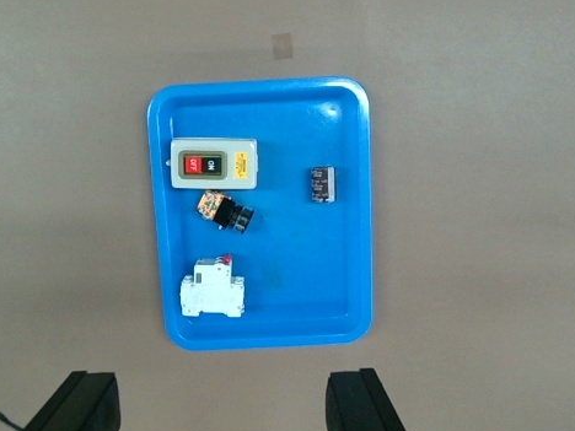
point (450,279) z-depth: 64.7 cm.
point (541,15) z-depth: 59.7 cm.
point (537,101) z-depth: 61.4 cm.
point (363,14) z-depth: 58.1 cm.
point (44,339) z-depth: 62.2 cm.
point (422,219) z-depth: 63.0 cm.
